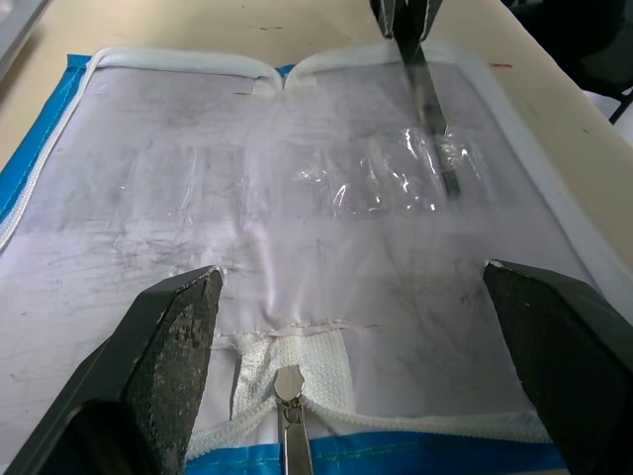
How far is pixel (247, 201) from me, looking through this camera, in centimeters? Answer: approx. 12.8 cm
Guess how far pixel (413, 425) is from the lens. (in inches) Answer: approx. 3.4 in
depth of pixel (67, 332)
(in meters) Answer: approx. 0.100 m
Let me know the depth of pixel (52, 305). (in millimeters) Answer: approx. 105 mm
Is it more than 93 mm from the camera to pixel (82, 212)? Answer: yes
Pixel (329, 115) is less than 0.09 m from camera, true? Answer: no
